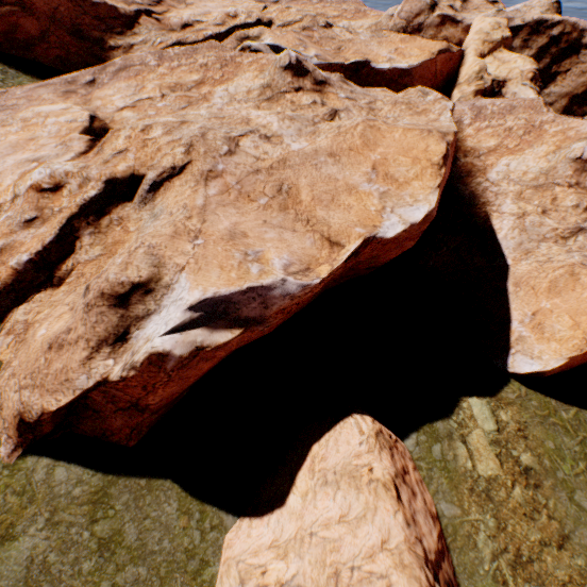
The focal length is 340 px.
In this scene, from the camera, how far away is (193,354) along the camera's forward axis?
42.0 ft

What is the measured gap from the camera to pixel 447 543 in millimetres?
15159

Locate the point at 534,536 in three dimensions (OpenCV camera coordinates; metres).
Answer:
(11.48, 11.57, 16.01)

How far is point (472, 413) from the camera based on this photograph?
64.9 feet

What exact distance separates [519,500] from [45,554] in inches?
823

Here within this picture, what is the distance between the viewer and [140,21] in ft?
155

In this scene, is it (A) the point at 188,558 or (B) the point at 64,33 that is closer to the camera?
(A) the point at 188,558

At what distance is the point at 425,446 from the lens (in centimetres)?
1793

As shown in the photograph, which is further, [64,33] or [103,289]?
[64,33]

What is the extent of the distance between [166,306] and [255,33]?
132ft

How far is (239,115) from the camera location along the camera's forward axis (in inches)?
1106

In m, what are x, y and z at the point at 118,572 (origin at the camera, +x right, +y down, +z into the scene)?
(-6.37, 10.17, 12.48)

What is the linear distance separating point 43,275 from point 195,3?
5885 centimetres

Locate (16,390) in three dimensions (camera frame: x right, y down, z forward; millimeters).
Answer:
(-11563, 4057, 14386)

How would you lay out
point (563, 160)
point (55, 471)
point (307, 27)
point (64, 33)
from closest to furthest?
point (55, 471)
point (563, 160)
point (64, 33)
point (307, 27)

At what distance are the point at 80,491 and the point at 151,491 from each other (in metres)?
2.68

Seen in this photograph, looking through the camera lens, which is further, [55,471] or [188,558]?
[55,471]

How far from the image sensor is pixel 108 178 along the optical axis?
20256mm

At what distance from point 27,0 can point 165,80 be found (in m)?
20.5

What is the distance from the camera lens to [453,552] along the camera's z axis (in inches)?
590

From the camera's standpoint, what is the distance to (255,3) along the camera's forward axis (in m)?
58.8

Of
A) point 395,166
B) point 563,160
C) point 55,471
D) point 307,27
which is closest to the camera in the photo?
point 55,471

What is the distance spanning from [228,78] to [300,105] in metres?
9.48
